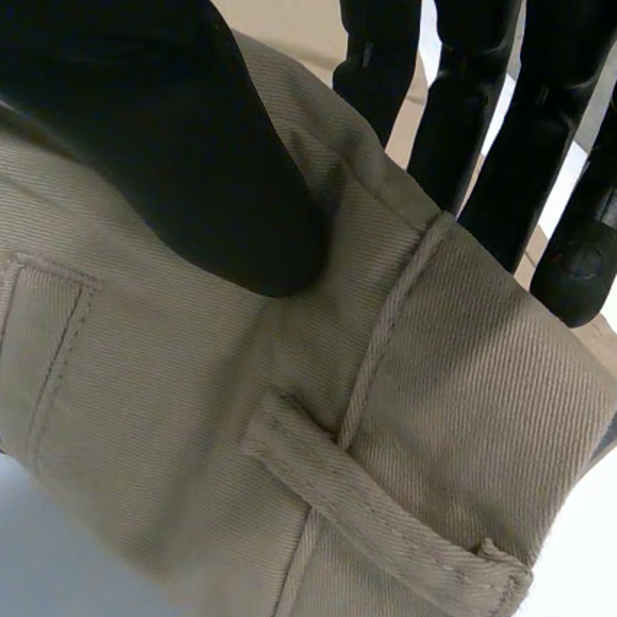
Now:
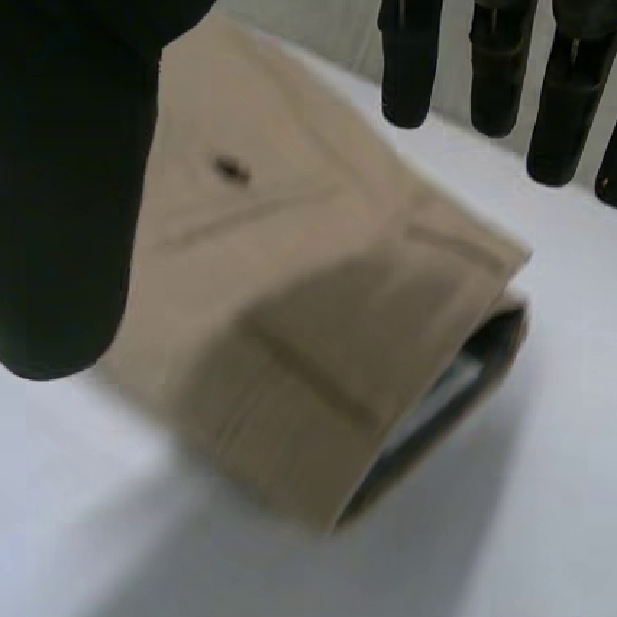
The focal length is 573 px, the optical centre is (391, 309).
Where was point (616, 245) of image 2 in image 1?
out of view
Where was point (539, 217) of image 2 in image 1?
out of view
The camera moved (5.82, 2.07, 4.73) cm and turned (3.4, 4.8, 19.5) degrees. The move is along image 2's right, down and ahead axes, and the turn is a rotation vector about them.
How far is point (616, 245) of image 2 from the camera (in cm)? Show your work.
Match in image 1: out of view, so can't triangulate
Depth by eye ≈ 52.2 cm
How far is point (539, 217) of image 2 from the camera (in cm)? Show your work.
Match in image 1: out of view, so can't triangulate
Depth by eye ≈ 50.7 cm
